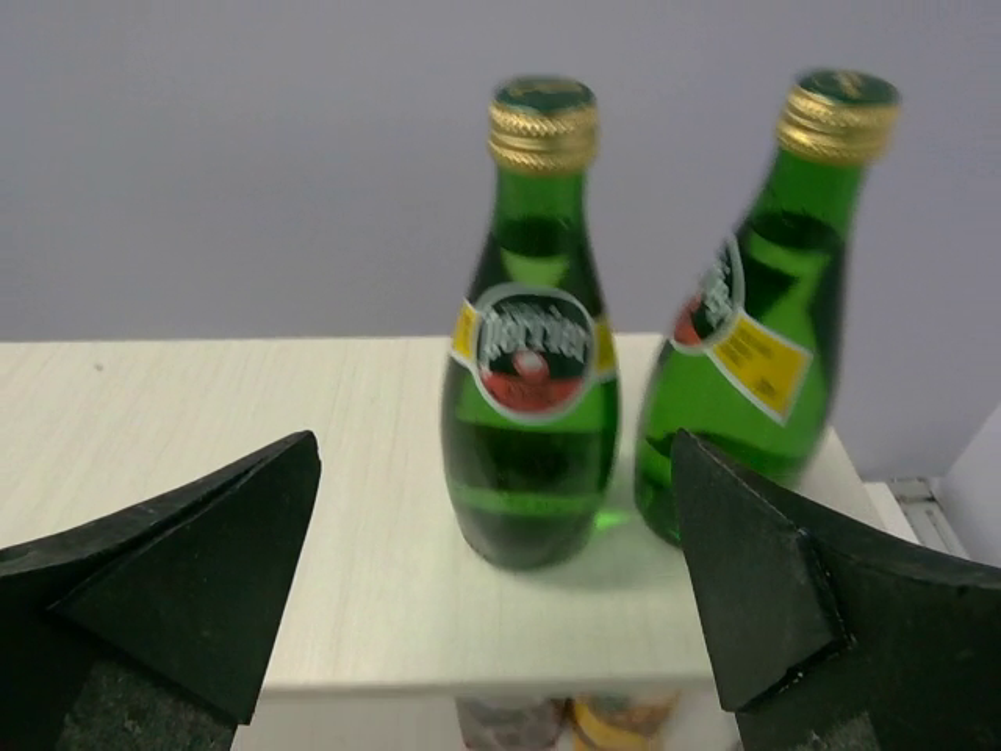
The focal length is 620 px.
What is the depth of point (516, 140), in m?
0.147
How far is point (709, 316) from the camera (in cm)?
20.0
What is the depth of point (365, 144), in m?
0.440
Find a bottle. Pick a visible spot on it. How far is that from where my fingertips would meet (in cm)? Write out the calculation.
Where the fingertips would meet: pixel (491, 448), depth: about 14.9 cm
Bottle: pixel (529, 399), depth: about 18.7 cm
Ahead = object depth - fingertip depth = 18.7 - 14.9 = 3.8 cm
Right of the fingertips: about 1.0 cm
Down from the fingertips: about -1.0 cm
Straight-line distance = sqrt(ahead^2 + right^2 + down^2) = sqrt(3.8^2 + 1.0^2 + (-1.0)^2) = 4.1 cm
